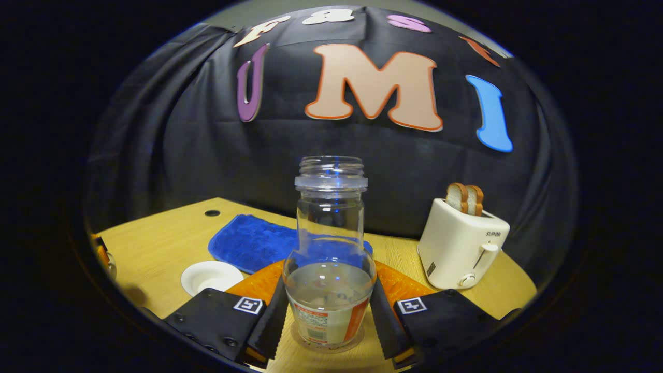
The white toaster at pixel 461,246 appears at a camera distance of 187mm.
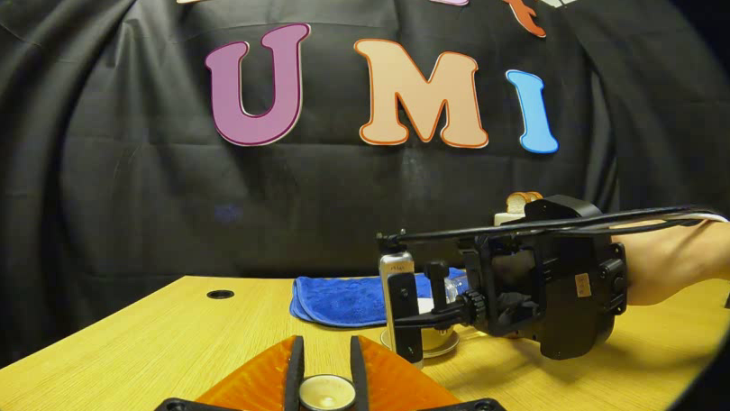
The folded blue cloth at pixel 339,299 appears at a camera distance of 403mm.
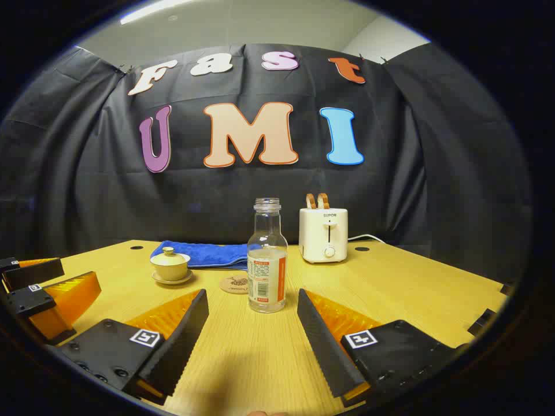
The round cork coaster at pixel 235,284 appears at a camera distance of 332mm.
